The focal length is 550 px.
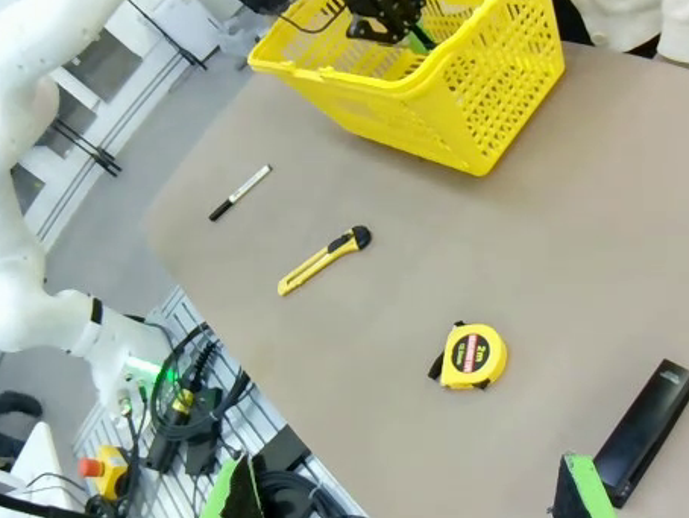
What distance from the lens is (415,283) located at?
600mm

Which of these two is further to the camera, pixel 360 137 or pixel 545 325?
pixel 360 137

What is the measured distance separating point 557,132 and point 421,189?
17.9cm

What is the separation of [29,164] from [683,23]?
4.550 metres

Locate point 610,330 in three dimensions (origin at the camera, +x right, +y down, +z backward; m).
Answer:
(0.232, 0.061, -0.440)

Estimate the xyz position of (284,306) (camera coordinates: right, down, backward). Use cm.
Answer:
(-7.8, 6.0, -70.8)

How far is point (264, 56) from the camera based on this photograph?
708 millimetres

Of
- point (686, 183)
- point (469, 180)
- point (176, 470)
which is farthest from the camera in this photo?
point (176, 470)

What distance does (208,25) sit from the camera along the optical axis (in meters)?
4.262

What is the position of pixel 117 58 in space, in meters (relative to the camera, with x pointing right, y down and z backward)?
(-1.884, -1.654, -4.088)

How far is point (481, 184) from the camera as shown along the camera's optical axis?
61.2 centimetres

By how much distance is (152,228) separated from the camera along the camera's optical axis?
1.061m

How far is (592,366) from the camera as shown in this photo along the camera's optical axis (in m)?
0.435

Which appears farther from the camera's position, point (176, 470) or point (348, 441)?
point (176, 470)

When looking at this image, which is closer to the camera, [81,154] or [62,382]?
[62,382]

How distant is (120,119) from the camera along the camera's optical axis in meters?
4.286

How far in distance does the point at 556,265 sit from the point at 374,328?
0.210 m

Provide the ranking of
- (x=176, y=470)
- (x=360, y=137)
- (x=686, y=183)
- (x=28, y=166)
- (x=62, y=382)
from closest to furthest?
1. (x=686, y=183)
2. (x=360, y=137)
3. (x=176, y=470)
4. (x=62, y=382)
5. (x=28, y=166)

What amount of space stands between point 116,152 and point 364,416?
14.578 feet

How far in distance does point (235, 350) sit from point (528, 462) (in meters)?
0.426

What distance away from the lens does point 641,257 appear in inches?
17.90

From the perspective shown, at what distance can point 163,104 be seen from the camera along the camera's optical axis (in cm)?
432.0

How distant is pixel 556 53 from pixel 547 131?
9.5 centimetres
